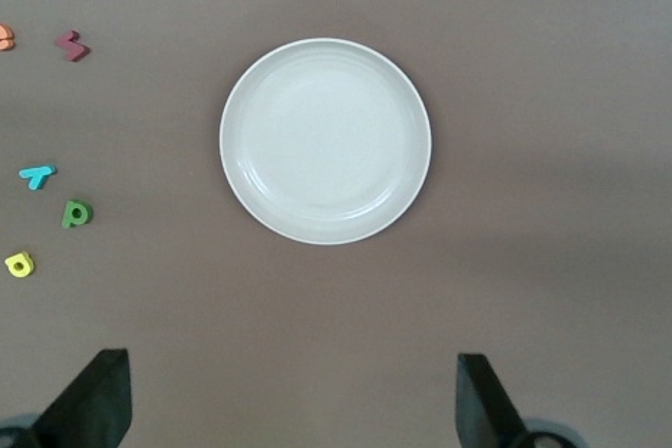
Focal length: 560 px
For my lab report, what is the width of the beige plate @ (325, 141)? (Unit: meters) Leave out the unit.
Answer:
0.200
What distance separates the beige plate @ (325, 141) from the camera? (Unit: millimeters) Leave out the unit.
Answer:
541
